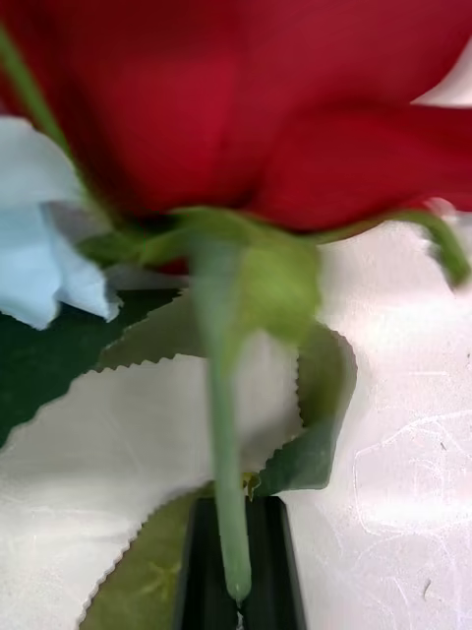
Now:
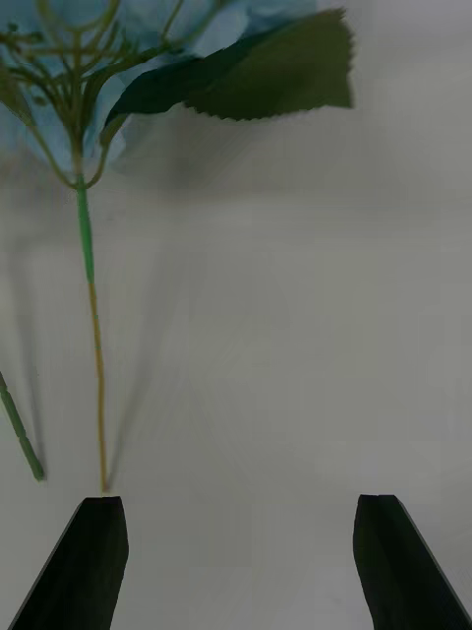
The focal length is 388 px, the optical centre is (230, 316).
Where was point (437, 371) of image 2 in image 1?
out of view
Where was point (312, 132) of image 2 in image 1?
[166, 394]
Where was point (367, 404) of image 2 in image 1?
out of view
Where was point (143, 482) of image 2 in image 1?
out of view
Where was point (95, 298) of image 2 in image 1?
out of view
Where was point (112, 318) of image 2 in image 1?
out of view
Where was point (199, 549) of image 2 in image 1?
out of view
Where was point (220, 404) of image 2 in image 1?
out of view
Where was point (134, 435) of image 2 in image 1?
out of view
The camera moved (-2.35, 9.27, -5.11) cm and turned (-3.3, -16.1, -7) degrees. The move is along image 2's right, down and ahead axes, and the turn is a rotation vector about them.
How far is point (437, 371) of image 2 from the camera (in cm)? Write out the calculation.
In image 1: out of view, so can't triangulate
Depth ~ 15.9 cm
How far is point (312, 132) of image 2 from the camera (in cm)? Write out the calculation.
In image 1: (166, 394)
Lens distortion: small
Corrected for the turn = (166, 394) rotated by (3.3, 16.1, 7) degrees = (268, 369)
Disparity in y = 369 - 132 = 237 px
Pixels from centre = 369 - 316 = 53 px
Depth = (focal length * move down - pixels from centre * move ahead) / disparity = (388 * 9.27 - 53 * (-5.11)) / 237 = (3596.76 - (-270.83)) / 237 = 3867.59 / 237 = 16.3 cm
